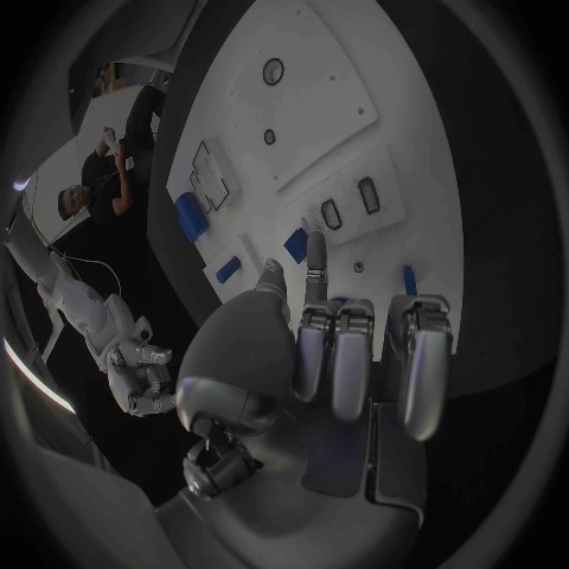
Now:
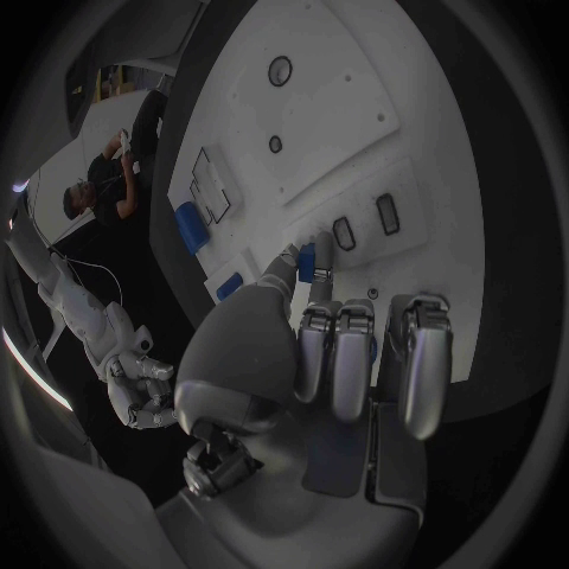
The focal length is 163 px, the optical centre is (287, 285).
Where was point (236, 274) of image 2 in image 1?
[234, 258]
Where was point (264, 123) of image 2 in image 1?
[260, 119]
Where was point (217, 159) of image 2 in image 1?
[216, 151]
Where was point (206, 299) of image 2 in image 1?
[205, 286]
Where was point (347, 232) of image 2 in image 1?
[334, 213]
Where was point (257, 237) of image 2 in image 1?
[254, 222]
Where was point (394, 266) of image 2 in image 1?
[377, 242]
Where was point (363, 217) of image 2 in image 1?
[347, 199]
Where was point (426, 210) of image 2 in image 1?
[404, 191]
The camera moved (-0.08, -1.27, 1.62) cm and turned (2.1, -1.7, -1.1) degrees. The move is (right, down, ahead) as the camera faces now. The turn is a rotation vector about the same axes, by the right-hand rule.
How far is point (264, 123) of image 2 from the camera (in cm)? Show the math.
Same point in image 1: (260, 119)
Lens distortion: too large to triangulate
Depth by eye ≈ 11.2 cm
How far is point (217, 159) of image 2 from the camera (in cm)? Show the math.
Same point in image 1: (216, 151)
Lens distortion: too large to triangulate
Depth by eye ≈ 14.5 cm
